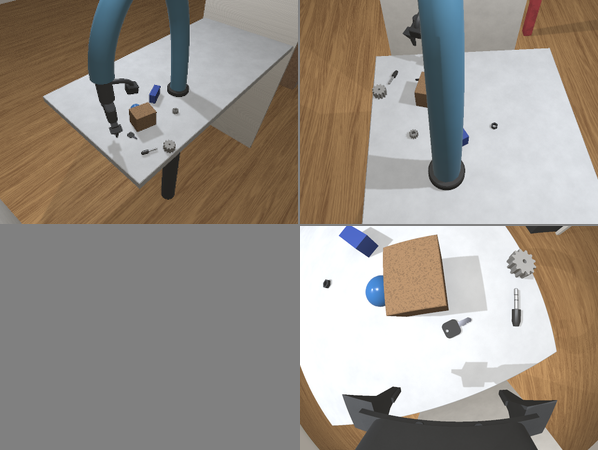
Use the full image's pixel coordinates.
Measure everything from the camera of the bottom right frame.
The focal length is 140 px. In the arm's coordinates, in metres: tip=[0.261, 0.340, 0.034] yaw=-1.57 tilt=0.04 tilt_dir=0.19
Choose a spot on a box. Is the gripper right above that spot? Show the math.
Box: at (414, 277)
Where the gripper would land: (450, 367)
Offset right in the picture ≈ -0.036 m
Offset up in the picture ≈ 0.107 m
Picture right, in the arm's axes = (cos(yaw), sin(yaw)) = (cos(-1.57), sin(-1.57)) = (0.001, -1.000)
Picture up, in the arm's axes = (-sin(yaw), cos(yaw)) = (1.000, 0.001)
Move = offset right * picture right + offset up * picture up = -0.036 * (0.001, -1.000) + 0.107 * (1.000, 0.001) = (0.107, 0.036) m
Goal = tip + move = (0.261, 0.340) + (0.107, 0.036) = (0.368, 0.376) m
Length of the move = sqrt(0.107^2 + 0.036^2) = 0.113 m
Lined up (within 0.02 m)? 0.113 >= 0.02, so no
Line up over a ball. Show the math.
Ball: at (376, 291)
Where the gripper would land: (450, 367)
Offset right in the picture ≈ -0.090 m
Offset up in the picture ≈ 0.102 m
Picture right, in the arm's axes = (cos(yaw), sin(yaw)) = (cos(-1.57), sin(-1.57)) = (0.001, -1.000)
Picture up, in the arm's axes = (-sin(yaw), cos(yaw)) = (1.000, 0.001)
Move = offset right * picture right + offset up * picture up = -0.090 * (0.001, -1.000) + 0.102 * (1.000, 0.001) = (0.102, 0.090) m
Goal = tip + move = (0.261, 0.340) + (0.102, 0.090) = (0.363, 0.430) m
Length of the move = sqrt(0.102^2 + 0.090^2) = 0.136 m
Lined up to begin with (within 0.02 m)? 0.136 >= 0.02, so no
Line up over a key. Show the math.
Key: at (454, 327)
Where the gripper would land: (450, 367)
Offset right in the picture ≈ 0.003 m
Offset up in the picture ≈ 0.058 m
Picture right, in the arm's axes = (cos(yaw), sin(yaw)) = (cos(-1.57), sin(-1.57)) = (0.001, -1.000)
Picture up, in the arm's axes = (-sin(yaw), cos(yaw)) = (1.000, 0.001)
Move = offset right * picture right + offset up * picture up = 0.003 * (0.001, -1.000) + 0.058 * (1.000, 0.001) = (0.058, -0.003) m
Goal = tip + move = (0.261, 0.340) + (0.058, -0.003) = (0.319, 0.337) m
Length of the move = sqrt(0.058^2 + (-0.003)^2) = 0.058 m
Lined up to begin with (within 0.02 m)? 0.058 >= 0.02, so no
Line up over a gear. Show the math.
Gear: at (518, 264)
Where the gripper would land: (450, 367)
Offset right in the picture ≈ 0.088 m
Offset up in the picture ≈ 0.148 m
Picture right, in the arm's axes = (cos(yaw), sin(yaw)) = (cos(-1.57), sin(-1.57)) = (0.001, -1.000)
Picture up, in the arm's axes = (-sin(yaw), cos(yaw)) = (1.000, 0.001)
Move = offset right * picture right + offset up * picture up = 0.088 * (0.001, -1.000) + 0.148 * (1.000, 0.001) = (0.148, -0.088) m
Goal = tip + move = (0.261, 0.340) + (0.148, -0.088) = (0.409, 0.252) m
Length of the move = sqrt(0.148^2 + (-0.088)^2) = 0.172 m
Lined up to begin with (within 0.02 m)? 0.172 >= 0.02, so no
